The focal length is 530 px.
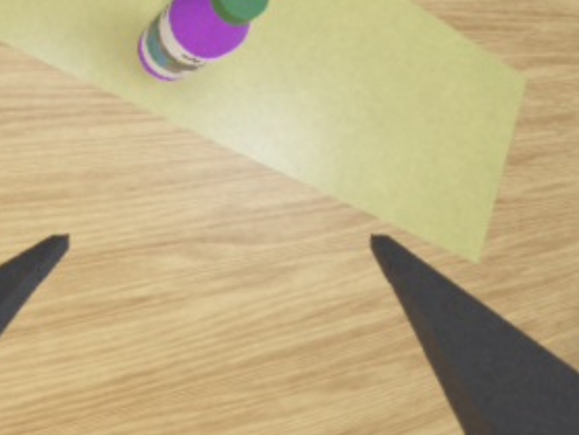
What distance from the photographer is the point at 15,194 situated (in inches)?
14.11

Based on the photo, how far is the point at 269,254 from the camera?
45.6 cm

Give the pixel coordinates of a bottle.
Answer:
(203, 21)

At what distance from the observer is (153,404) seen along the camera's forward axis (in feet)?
1.376

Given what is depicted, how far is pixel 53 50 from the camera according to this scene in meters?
0.359

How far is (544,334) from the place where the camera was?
0.620 meters

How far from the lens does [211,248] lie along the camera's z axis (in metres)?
0.431

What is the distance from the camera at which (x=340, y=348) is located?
1.628 feet

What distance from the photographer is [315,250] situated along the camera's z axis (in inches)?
18.78
